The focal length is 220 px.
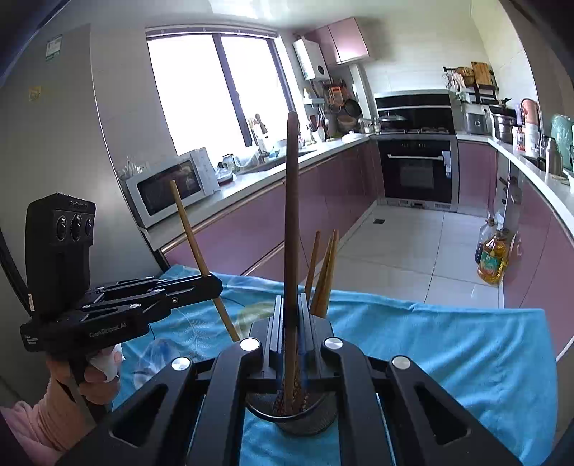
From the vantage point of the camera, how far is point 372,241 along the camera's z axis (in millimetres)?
1767

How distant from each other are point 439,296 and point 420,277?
207 mm

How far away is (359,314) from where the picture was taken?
32.0cm

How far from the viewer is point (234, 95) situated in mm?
1517

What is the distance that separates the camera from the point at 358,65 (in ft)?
6.035

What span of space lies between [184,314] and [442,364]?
19.17 inches

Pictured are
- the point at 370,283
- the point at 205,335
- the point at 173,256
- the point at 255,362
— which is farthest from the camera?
the point at 370,283

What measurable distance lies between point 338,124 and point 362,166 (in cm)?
85.0

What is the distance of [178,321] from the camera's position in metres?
0.418

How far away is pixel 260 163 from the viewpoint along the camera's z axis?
159.9 cm

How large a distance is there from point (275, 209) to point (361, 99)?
2.082m

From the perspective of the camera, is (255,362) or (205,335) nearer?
(255,362)

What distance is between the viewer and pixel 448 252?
4.412 ft

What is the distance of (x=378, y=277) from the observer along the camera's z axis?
1391 millimetres

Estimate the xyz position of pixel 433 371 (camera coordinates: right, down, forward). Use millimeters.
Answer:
(183, 155, 200)

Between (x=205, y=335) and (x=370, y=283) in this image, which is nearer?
(x=205, y=335)

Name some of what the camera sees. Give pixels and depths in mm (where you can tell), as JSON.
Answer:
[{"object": "dark chopstick", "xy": [291, 201]}, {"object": "holder", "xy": [316, 419], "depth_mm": 182}, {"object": "microwave", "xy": [165, 187], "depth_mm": 871}, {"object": "light chopstick", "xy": [188, 229]}]

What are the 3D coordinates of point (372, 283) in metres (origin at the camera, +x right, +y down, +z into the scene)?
(0.559, 0.228, 1.364)
